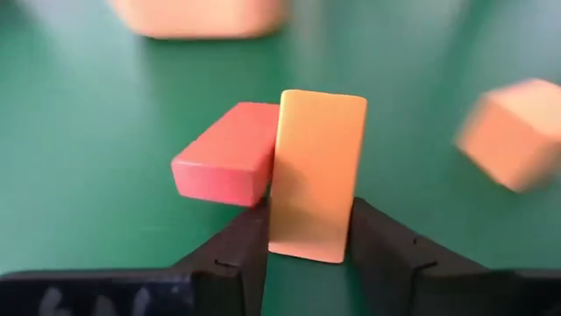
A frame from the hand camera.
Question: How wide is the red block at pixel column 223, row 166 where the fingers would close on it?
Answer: Roughly 28 millimetres.

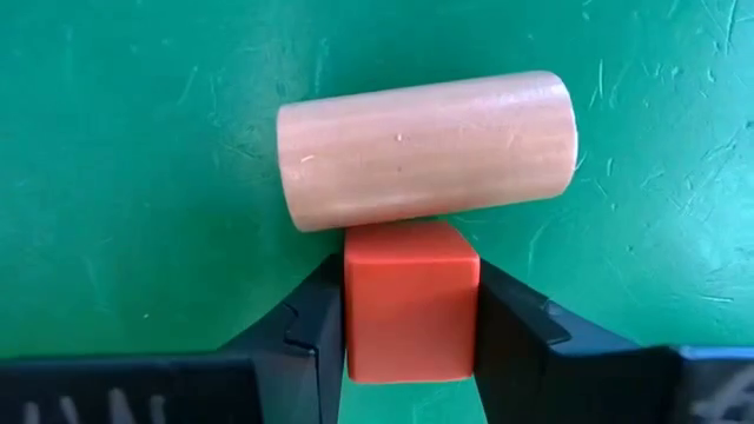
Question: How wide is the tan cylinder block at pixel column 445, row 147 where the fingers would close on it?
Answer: Roughly 28 millimetres.

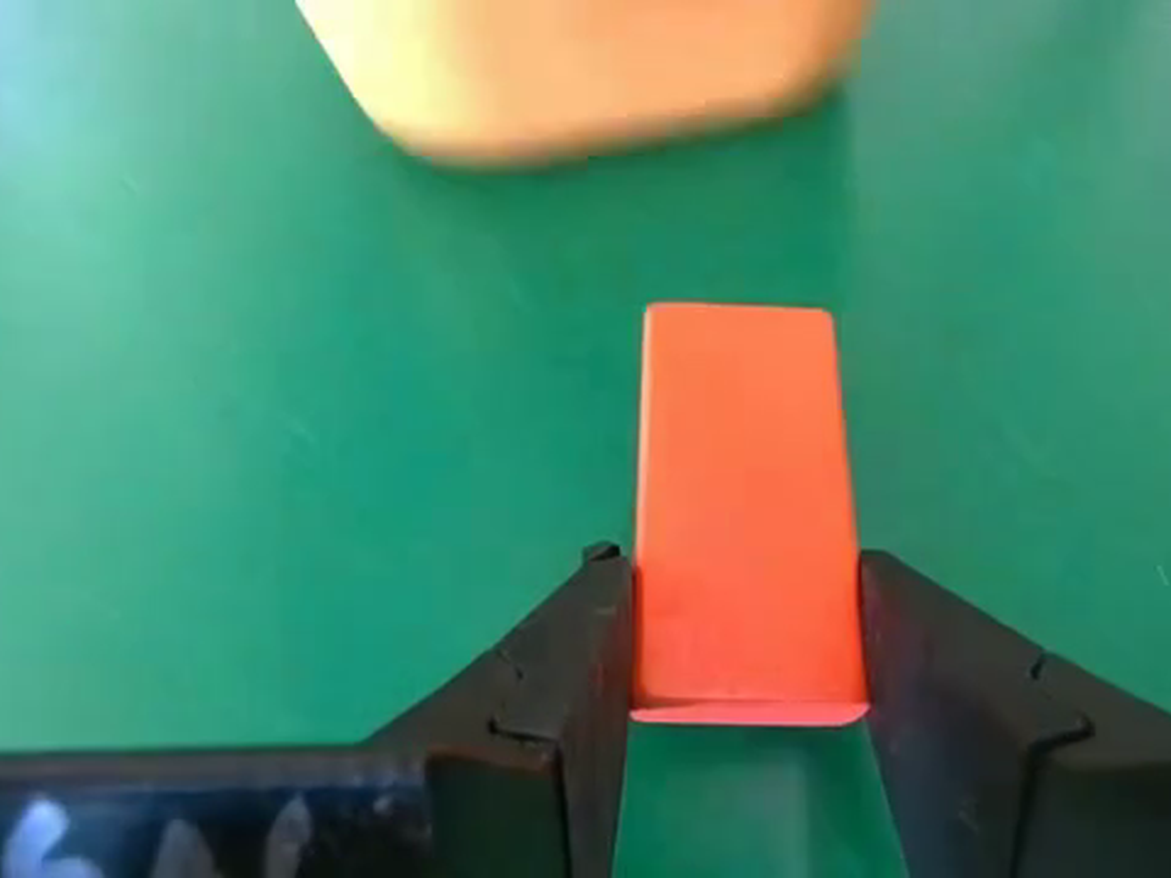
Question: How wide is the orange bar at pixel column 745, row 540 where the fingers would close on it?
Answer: Roughly 28 millimetres.

